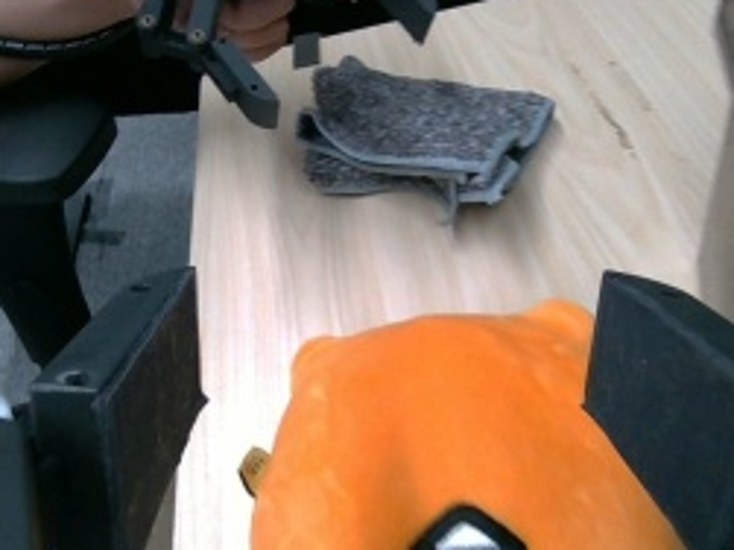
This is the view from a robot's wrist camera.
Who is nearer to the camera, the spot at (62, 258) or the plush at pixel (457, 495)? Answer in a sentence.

Looking at the spot at (62, 258) and the plush at pixel (457, 495), the camera sits closer to the plush at pixel (457, 495).

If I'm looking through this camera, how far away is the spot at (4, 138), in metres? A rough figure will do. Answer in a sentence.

The spot at (4, 138) lies at roughly 0.38 m from the camera.

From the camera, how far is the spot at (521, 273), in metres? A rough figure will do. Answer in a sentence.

The spot at (521, 273) sits 0.33 m from the camera.

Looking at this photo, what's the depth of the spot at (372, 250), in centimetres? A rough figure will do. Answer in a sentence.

The spot at (372, 250) is at a depth of 35 cm.

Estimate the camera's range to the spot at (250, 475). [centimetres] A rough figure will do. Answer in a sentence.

From the lens, the spot at (250, 475) is about 21 cm away.

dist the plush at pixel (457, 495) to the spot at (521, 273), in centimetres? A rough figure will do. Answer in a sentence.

The Euclidean distance from the plush at pixel (457, 495) to the spot at (521, 273) measures 19 cm.

